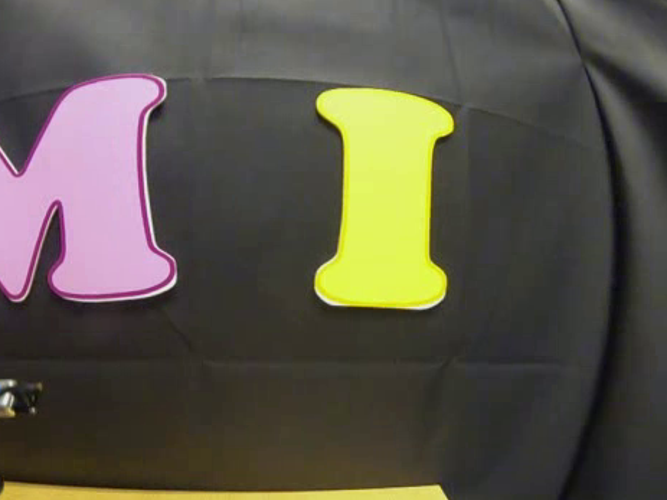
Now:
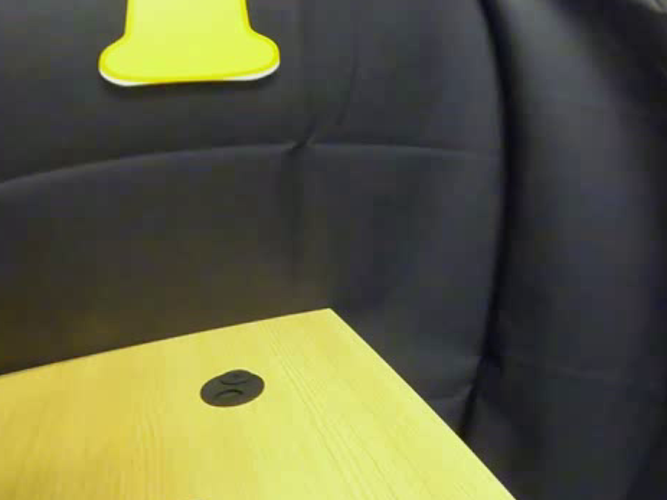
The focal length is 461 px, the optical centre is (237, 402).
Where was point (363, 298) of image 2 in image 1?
[466, 480]
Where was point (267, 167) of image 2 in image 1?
[419, 378]
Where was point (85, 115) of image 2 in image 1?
[297, 320]
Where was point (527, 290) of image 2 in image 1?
[593, 480]
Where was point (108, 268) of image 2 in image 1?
[287, 436]
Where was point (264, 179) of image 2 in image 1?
[415, 387]
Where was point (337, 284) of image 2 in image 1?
[449, 467]
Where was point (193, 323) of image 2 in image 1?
[336, 482]
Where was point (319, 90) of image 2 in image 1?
[470, 311]
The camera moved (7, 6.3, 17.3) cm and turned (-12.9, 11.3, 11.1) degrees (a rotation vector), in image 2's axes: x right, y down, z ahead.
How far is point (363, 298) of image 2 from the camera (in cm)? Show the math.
Match in image 1: (466, 480)
Lens distortion: too large to triangulate
Depth by eye ≈ 52.1 cm
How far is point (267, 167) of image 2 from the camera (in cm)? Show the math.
Match in image 1: (419, 378)
Lens distortion: too large to triangulate
Depth by eye ≈ 39.6 cm
